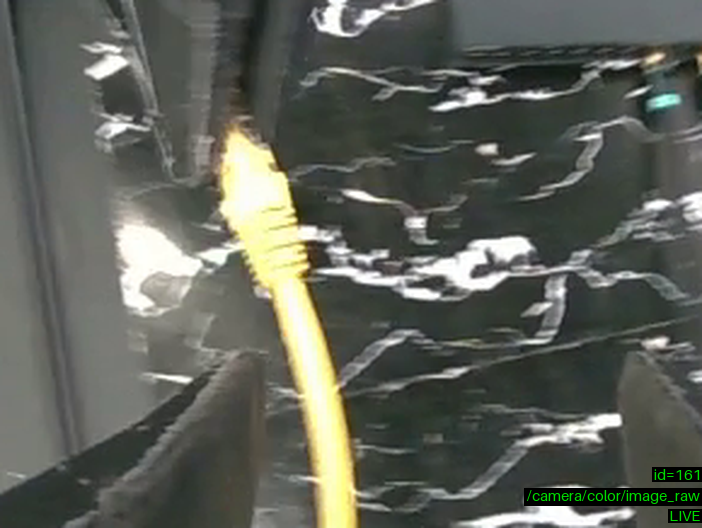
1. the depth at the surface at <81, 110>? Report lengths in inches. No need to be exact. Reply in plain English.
Close to 20 inches.
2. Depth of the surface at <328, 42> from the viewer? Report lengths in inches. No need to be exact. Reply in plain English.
Roughly 21 inches from the viewpoint.
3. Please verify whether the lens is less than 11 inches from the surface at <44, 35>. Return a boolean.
False
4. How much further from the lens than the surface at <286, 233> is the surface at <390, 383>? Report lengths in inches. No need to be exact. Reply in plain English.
11 inches more distance.
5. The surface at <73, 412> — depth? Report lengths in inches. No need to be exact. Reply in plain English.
I'd say 19 inches.
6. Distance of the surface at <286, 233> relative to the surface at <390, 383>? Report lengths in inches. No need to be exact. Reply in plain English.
approx 11 inches
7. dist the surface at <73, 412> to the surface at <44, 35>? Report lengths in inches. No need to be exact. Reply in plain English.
Somewhere around 8 inches.
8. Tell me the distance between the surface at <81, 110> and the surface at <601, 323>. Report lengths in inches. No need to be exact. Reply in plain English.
Straight line: 12 inches.
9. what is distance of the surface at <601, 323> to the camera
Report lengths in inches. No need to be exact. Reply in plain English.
It's roughly 19 inches from the lens.
